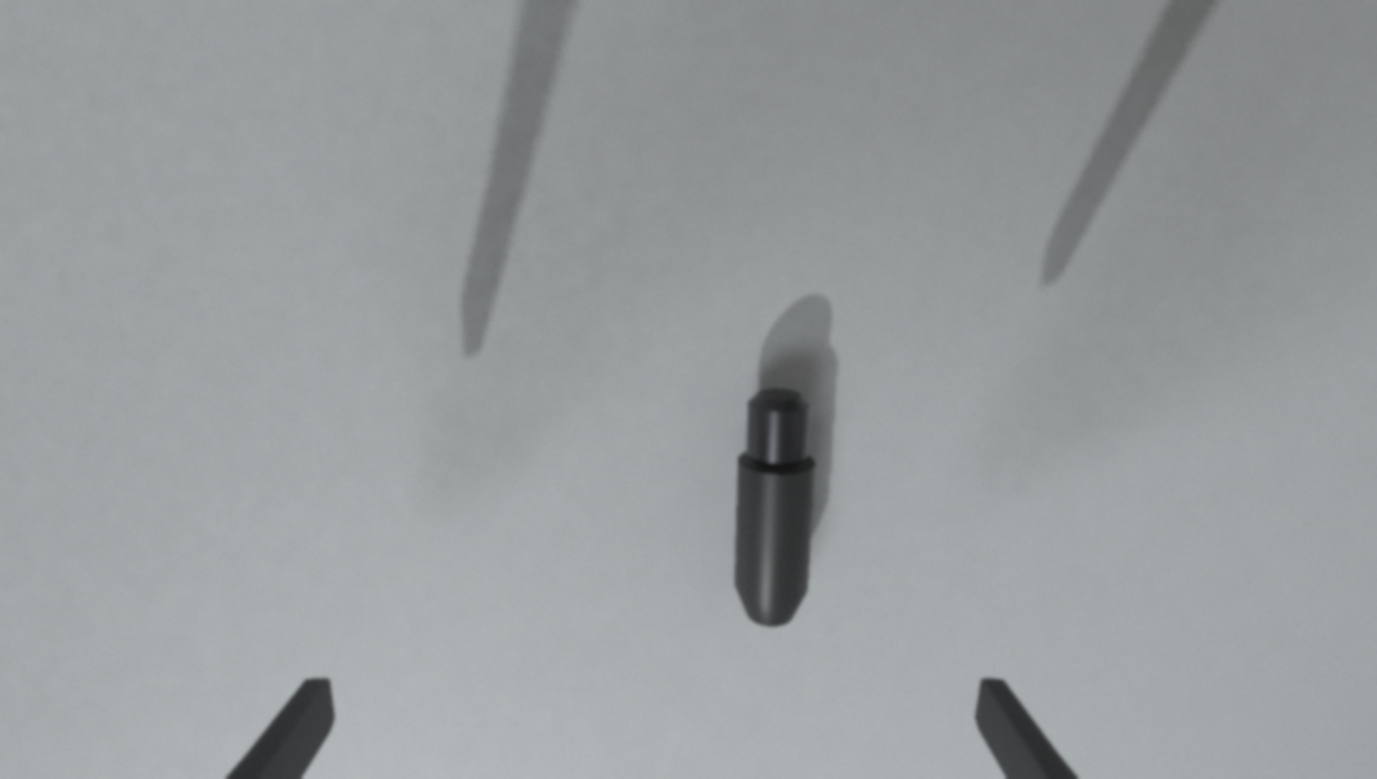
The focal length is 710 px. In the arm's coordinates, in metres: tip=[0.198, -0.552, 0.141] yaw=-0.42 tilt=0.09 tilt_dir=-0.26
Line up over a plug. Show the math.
Plug: at (773, 507)
Spot straight below the gripper: (644, 571)
Error right in the image ≈ 0.024 m
Error up in the image ≈ 0.022 m
Image right, in the arm's axes = (cos(yaw), sin(yaw)) = (cos(-0.42), sin(-0.42)) = (0.913, -0.408)
Image up, in the arm's axes = (-sin(yaw), cos(yaw)) = (0.408, 0.913)
Move = error right × image right + error up × image up = 0.024 × (0.913, -0.408) + 0.022 × (0.408, 0.913) = (0.031, 0.010) m
Goal = tip + move = (0.198, -0.552) + (0.031, 0.010) = (0.229, -0.542) m
Length of the move = √(0.031² + 0.010²) = 0.033 m
Lined up to begin with (within 0.02 m)? 0.033 ≥ 0.02, so no
